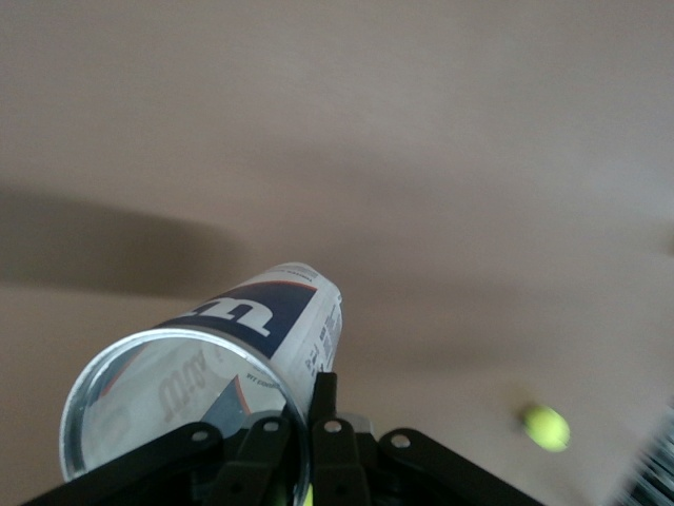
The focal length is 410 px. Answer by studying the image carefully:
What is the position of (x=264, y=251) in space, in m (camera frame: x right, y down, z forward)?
(-0.076, -0.006, 0.412)

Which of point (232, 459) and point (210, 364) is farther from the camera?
point (210, 364)

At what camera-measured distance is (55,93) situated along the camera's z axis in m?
0.296

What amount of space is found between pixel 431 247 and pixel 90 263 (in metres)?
0.362

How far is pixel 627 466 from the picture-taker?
1078mm

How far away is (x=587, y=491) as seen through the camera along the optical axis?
1.030m

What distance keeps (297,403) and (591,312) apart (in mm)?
739

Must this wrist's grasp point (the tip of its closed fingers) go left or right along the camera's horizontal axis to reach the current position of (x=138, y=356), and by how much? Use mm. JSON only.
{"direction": "left", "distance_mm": 69}

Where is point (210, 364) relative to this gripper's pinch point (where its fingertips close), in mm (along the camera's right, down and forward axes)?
(-53, -10, 33)

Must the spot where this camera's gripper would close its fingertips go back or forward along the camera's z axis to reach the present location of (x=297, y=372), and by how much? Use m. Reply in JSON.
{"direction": "back", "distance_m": 0.028}

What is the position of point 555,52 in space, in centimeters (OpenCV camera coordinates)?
(24.7, -23.6, 46.5)

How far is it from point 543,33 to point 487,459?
699 millimetres

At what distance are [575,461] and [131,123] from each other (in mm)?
1095

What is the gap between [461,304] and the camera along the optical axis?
56.5cm

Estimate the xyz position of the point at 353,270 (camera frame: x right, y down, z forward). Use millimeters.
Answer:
(15, 15, 467)

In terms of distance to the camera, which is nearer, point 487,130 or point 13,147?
point 13,147

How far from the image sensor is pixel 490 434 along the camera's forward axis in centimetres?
73.0

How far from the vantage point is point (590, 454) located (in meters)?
0.951

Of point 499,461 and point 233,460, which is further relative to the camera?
point 499,461

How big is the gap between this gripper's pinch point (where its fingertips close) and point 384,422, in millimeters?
471

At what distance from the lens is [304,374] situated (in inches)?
5.54

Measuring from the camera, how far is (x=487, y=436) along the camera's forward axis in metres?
0.728

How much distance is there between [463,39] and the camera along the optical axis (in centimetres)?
41.2

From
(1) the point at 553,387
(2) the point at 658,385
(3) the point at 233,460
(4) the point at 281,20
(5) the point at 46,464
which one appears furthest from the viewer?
(2) the point at 658,385

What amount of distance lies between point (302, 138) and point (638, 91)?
0.480 metres

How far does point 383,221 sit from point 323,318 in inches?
11.28

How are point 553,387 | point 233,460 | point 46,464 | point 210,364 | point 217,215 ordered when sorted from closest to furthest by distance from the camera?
point 233,460, point 210,364, point 217,215, point 46,464, point 553,387
